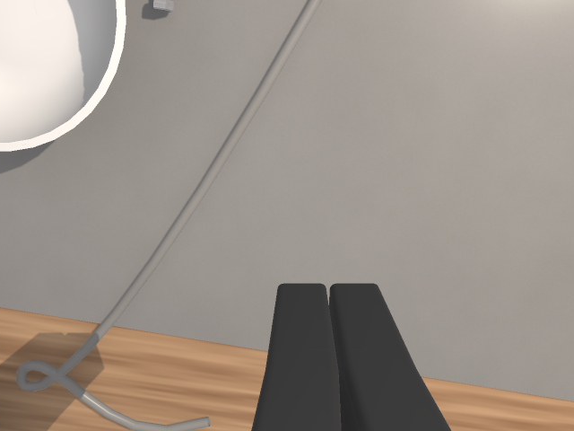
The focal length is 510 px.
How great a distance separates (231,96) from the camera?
20.2cm

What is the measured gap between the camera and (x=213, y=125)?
0.672 feet

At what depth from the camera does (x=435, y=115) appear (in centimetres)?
20.7

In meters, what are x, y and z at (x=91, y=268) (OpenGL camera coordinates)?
(-0.086, -0.023, -0.219)

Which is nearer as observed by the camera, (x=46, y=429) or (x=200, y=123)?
(x=200, y=123)

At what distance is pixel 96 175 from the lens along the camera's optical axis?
0.21 m

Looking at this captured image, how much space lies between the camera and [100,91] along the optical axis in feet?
0.56

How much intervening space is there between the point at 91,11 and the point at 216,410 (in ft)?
0.60

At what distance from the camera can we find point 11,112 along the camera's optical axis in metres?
0.19

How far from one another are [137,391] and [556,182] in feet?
0.68

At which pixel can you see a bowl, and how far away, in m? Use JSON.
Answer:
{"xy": [1, 66], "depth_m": 0.193}

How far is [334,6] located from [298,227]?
0.09 metres

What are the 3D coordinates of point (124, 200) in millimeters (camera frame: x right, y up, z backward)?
(-69, 6, -212)

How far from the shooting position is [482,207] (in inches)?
8.55

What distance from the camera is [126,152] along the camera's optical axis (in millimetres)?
207

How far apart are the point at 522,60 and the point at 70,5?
0.17 meters

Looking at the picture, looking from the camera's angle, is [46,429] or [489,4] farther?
[46,429]
